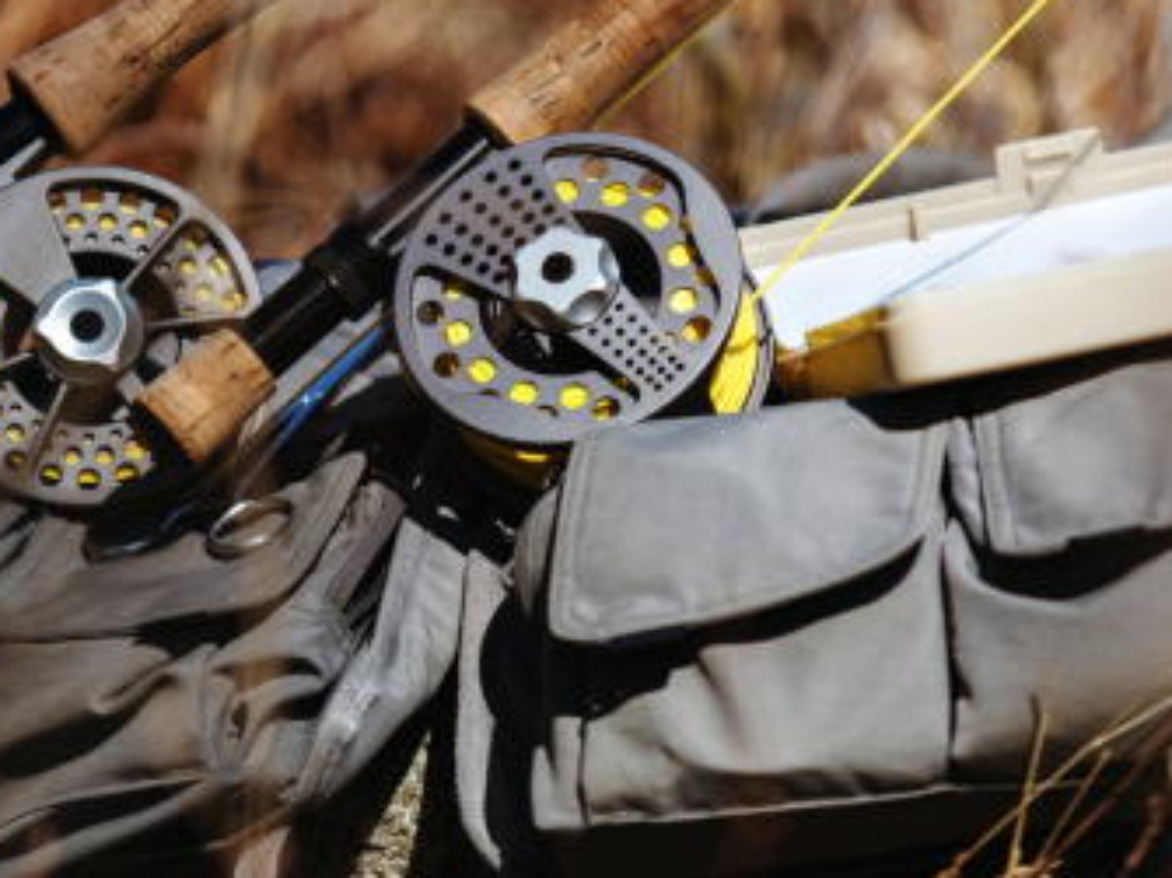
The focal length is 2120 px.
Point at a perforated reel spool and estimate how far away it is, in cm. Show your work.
Pixel: (561, 302)
Opposite edges: (397, 316), (746, 285)
Span in the image = √((746 - 397)² + (316 - 285)²) = 350 px
Physical span ≈ 9.1 cm
Depth = focal length × physical span / span in the image = 2120 × 9.1 / 350 = 55.1 cm
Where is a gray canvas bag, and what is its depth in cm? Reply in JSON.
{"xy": [942, 603], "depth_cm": 49.8}
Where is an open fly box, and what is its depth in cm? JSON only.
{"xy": [1170, 246], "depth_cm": 53.5}
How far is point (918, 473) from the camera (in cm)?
50.7
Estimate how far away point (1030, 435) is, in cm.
50.2
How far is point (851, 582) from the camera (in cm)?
49.9
